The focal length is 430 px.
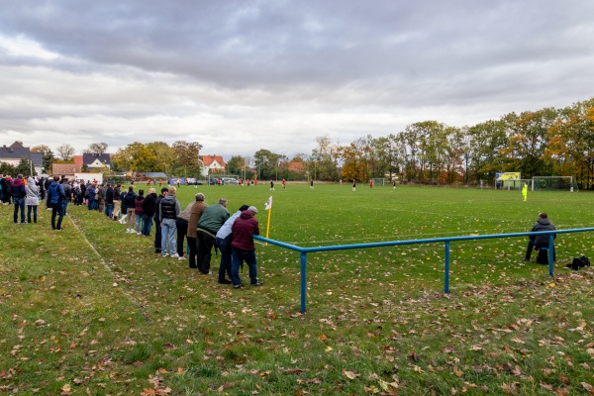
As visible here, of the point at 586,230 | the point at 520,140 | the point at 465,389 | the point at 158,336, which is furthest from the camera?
the point at 520,140

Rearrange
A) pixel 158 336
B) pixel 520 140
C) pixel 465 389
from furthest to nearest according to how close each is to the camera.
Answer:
pixel 520 140
pixel 158 336
pixel 465 389

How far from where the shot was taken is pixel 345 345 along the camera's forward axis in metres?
5.93

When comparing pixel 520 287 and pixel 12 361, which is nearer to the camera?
pixel 12 361

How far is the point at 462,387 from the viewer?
14.5 ft

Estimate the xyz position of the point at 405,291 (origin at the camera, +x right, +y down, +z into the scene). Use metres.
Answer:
(2.29, 1.98, 9.07)

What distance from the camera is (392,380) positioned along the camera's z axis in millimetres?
4703

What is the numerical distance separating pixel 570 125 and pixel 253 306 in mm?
73966

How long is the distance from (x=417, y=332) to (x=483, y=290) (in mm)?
3298

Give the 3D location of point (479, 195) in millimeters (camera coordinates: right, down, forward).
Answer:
(20134, -273, 47312)

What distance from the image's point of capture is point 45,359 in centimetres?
560

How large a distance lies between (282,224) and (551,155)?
63862 mm

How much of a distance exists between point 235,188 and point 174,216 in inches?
2110

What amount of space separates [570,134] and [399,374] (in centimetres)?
7539

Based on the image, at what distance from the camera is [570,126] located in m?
66.7

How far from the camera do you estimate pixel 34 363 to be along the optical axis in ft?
18.0

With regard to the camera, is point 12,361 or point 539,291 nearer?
point 12,361

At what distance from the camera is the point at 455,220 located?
21.9 meters

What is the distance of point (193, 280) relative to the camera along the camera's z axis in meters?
10.1

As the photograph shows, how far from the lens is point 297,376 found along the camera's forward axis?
16.2ft

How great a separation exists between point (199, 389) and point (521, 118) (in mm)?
86372

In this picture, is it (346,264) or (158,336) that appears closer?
(158,336)

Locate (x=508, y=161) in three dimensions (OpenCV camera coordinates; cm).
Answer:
(3909, -668, 7938)
